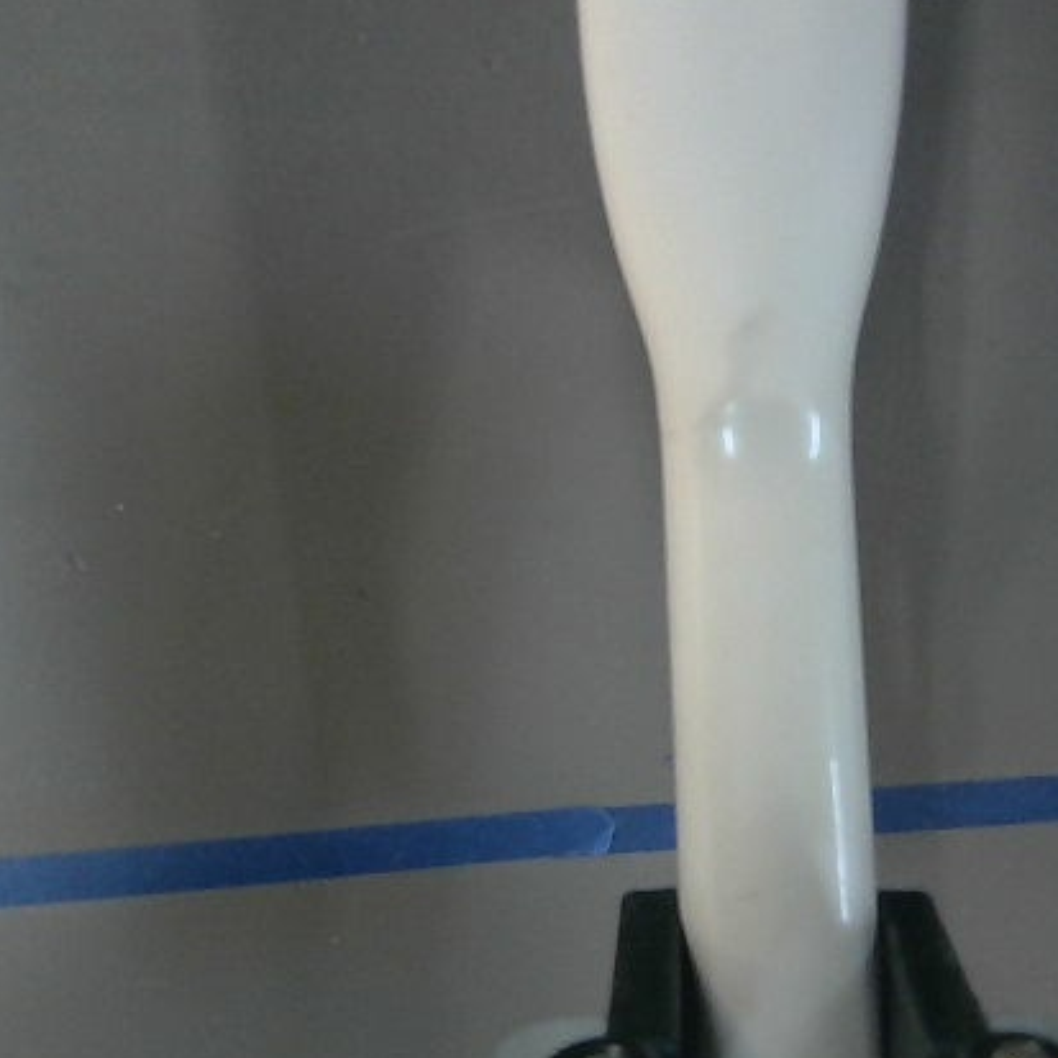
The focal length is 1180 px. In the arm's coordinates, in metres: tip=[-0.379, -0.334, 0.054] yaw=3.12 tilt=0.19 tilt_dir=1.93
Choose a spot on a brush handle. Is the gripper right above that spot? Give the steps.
Brush handle: at (741, 47)
Where the gripper would land: (774, 970)
Gap right in the picture ≈ -0.003 m
Gap up in the picture ≈ 0.118 m
Picture right, in the arm's axes = (cos(yaw), sin(yaw)) = (cos(3.12), sin(3.12)) = (-1.000, 0.022)
Picture up, in the arm's axes = (-sin(yaw), cos(yaw)) = (-0.022, -1.000)
Move = gap right * picture right + gap up * picture up = -0.003 * (-1.000, 0.022) + 0.118 * (-0.022, -1.000) = (0.000, -0.118) m
New position = tip + move = (-0.379, -0.334) + (0.000, -0.118) = (-0.379, -0.452) m
Distance to move = sqrt(0.000^2 + (-0.118)^2) = 0.118 m
Lined up (within 0.02 m)? 0.118 >= 0.02, so no
